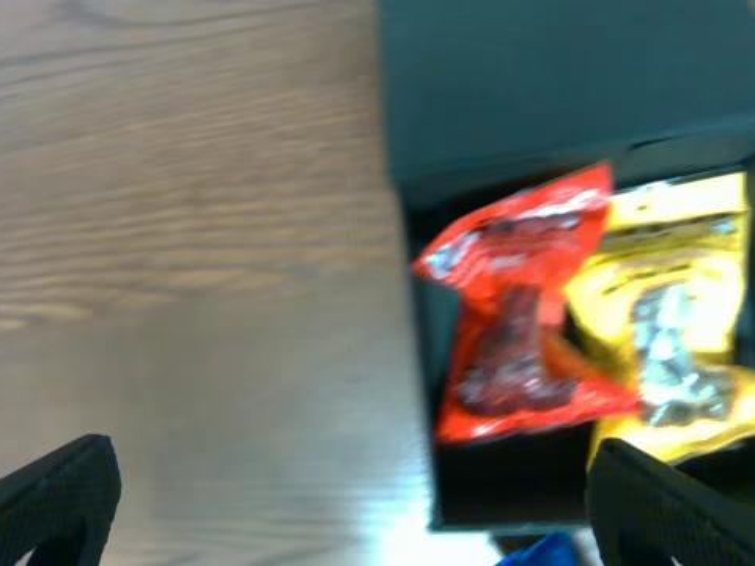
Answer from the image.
- the packet at (x=656, y=290) fingertip range: 23.9 centimeters
- claw alignment to the dark container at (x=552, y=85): 10.9 centimeters to the right, 4.8 centimeters up
